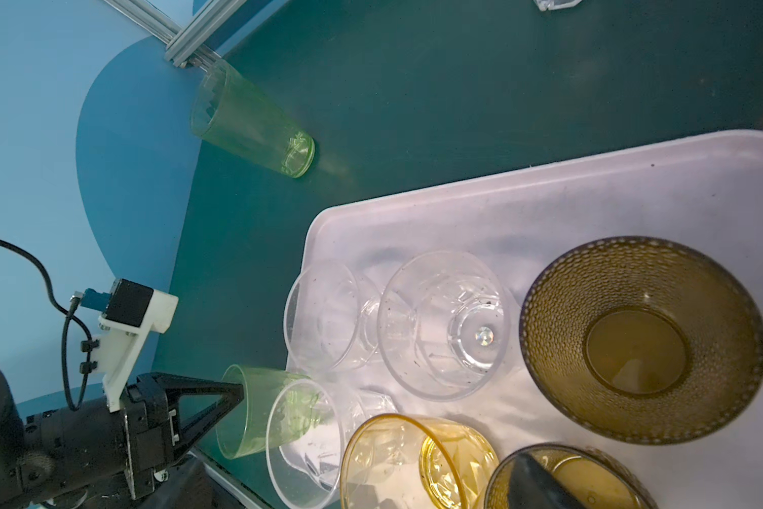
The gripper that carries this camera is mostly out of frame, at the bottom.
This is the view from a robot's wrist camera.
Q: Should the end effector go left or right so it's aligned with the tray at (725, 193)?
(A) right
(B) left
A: A
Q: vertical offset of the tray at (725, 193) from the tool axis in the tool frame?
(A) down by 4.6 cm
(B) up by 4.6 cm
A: B
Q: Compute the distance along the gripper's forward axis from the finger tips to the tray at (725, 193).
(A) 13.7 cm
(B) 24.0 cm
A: A
